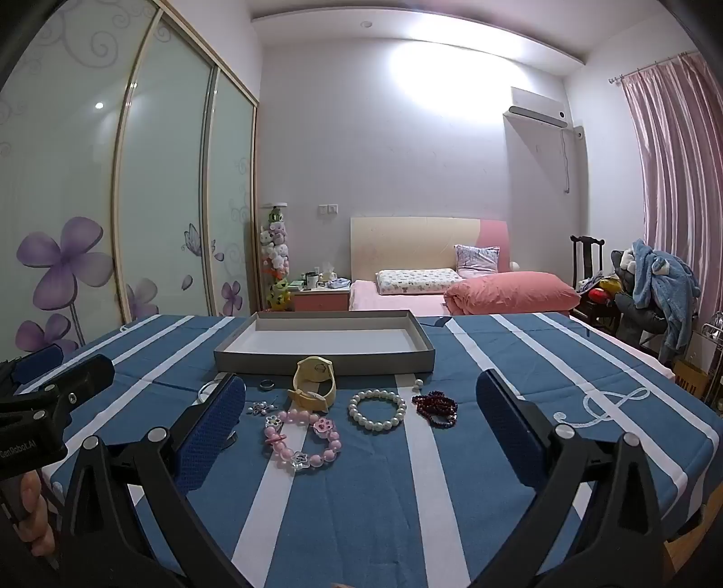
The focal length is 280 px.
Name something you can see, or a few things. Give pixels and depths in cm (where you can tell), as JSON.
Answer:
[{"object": "pearl bracelet", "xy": [377, 411]}, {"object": "pink bead bracelet", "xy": [301, 437]}, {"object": "shallow grey tray", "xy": [325, 336], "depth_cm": 53.2}, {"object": "small ring", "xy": [266, 385]}, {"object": "dark red bead bracelet", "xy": [435, 407]}, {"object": "yellow watch", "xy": [313, 383], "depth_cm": 36.5}]

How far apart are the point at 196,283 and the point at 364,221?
4.843ft

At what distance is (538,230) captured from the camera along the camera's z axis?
2415mm

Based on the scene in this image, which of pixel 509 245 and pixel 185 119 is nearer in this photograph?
pixel 185 119

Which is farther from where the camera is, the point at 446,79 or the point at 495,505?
the point at 446,79

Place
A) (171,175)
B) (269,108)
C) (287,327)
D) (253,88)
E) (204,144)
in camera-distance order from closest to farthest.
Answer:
1. (287,327)
2. (171,175)
3. (204,144)
4. (253,88)
5. (269,108)

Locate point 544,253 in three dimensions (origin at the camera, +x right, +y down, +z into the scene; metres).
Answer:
(1.925, -0.417, 2.461)

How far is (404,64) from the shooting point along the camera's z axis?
2068mm

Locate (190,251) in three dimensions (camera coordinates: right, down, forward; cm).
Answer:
(-103.2, -25.3, 144.9)

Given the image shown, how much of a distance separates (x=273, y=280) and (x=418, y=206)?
4.766ft

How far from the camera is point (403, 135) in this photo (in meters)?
2.254

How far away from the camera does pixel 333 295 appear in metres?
2.207

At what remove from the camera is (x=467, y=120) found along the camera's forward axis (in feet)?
7.218

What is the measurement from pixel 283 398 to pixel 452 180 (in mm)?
2517

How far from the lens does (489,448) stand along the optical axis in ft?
0.732

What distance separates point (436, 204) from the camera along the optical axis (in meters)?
2.391

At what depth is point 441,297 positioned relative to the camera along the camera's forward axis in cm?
193.3

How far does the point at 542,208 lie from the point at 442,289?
158.9 centimetres
